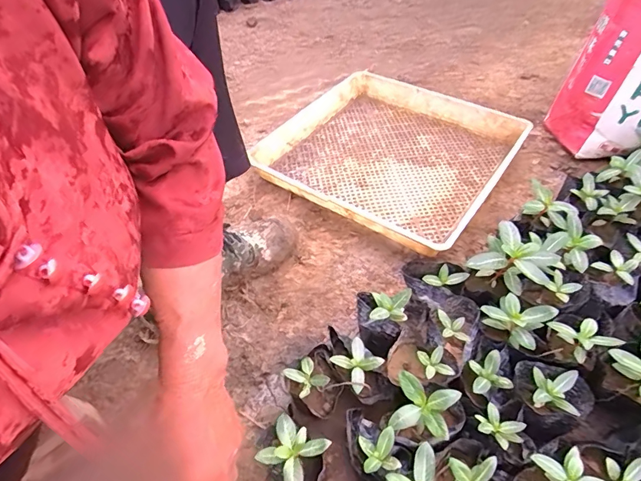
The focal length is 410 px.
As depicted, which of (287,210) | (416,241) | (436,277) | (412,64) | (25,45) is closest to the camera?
(25,45)

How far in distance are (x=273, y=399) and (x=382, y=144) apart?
0.586 meters

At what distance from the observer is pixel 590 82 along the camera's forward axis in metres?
0.760

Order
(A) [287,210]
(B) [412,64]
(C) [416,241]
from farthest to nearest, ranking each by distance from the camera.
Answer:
1. (B) [412,64]
2. (A) [287,210]
3. (C) [416,241]

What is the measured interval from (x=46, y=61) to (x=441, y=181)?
0.732m

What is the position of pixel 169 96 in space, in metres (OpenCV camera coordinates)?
(-0.105, -0.100, 0.288)

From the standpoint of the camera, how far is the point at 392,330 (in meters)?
0.527

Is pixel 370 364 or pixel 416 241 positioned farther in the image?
pixel 416 241

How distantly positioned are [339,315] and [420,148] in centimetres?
45.1

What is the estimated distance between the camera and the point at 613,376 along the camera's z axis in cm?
48.8

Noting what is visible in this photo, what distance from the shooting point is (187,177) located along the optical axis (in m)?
0.319

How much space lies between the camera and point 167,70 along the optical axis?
0.285 metres

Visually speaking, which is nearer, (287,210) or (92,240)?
(92,240)

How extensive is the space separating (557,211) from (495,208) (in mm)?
164

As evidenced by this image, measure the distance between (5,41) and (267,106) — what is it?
89.9cm

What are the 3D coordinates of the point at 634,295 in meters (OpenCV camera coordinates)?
(0.433, 0.075, 0.573)

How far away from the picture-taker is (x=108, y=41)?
0.775 feet

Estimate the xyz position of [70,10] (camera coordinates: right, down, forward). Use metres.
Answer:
(-0.119, -0.109, 0.197)

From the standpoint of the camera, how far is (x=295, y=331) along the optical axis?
1.978 feet

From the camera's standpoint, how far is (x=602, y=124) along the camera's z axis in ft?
2.587

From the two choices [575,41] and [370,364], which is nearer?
[370,364]

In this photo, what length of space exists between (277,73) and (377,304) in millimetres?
840

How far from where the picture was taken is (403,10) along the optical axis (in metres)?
1.414
